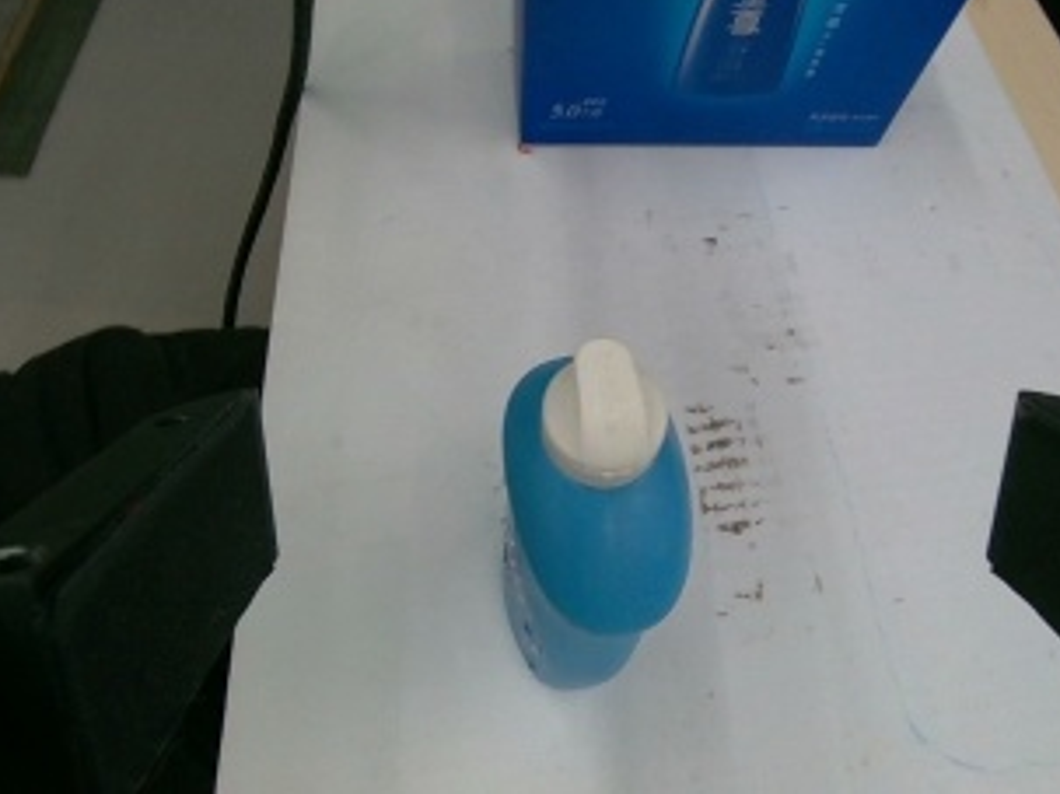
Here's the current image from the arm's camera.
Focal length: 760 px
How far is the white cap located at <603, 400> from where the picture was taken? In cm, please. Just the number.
18.8

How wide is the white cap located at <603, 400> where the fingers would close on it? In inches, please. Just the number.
1.3

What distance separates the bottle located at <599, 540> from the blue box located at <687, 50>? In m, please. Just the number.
0.336

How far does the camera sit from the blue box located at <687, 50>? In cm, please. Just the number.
43.8

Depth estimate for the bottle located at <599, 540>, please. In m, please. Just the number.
0.203

